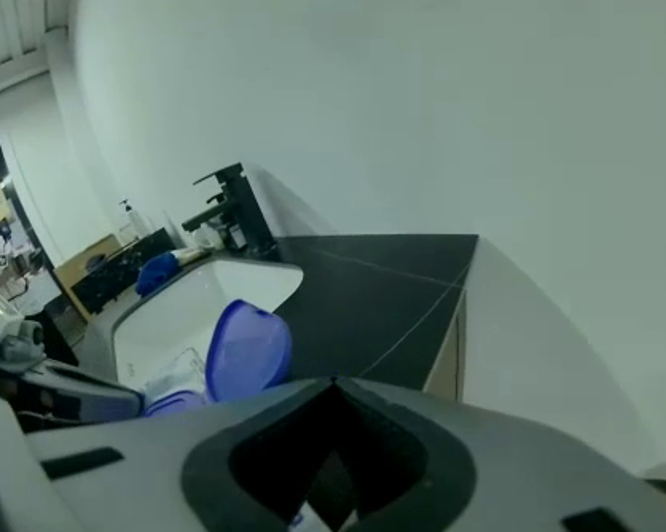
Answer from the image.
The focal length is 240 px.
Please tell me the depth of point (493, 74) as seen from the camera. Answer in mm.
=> Roughly 164mm
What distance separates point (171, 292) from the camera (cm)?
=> Roughly 53.1cm
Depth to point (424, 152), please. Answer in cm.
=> Roughly 25.0cm
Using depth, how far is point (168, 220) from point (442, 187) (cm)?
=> Roughly 108.8cm
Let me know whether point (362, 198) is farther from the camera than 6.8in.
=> Yes
